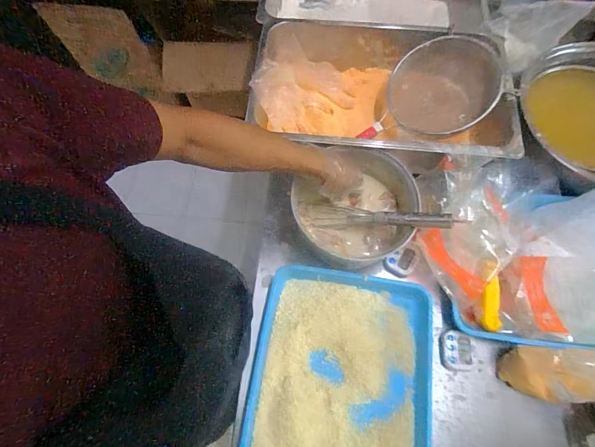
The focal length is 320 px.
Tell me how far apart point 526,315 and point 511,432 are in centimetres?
20.4

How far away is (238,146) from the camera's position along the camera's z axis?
45.3cm

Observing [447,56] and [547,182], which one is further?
[447,56]

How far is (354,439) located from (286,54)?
30.75 inches

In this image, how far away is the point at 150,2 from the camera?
1078 millimetres

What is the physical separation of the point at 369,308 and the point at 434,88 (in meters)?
0.525

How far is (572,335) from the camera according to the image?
1.866 feet

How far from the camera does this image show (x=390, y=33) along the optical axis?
0.732 meters

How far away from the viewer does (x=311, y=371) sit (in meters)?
0.600

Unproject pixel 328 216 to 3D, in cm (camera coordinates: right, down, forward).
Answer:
(6.2, -1.5, 64.9)

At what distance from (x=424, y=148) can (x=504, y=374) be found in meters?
0.431

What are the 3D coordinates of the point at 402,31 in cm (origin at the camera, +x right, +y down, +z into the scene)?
(23.6, -43.0, 72.3)

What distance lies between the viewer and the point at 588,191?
615 millimetres

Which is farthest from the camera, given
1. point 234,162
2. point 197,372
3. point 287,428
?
point 197,372

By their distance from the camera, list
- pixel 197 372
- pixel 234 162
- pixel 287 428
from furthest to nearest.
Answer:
1. pixel 197 372
2. pixel 287 428
3. pixel 234 162

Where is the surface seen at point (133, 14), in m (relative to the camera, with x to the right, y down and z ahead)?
(-0.555, -0.707, 1.096)

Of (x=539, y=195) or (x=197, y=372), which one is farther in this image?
(x=197, y=372)

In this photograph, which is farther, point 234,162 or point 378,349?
point 378,349

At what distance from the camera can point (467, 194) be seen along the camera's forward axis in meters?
0.615

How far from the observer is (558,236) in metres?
0.660

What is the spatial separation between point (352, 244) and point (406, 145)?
215mm

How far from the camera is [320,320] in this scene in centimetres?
62.2

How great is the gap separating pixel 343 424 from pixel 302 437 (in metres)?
0.076
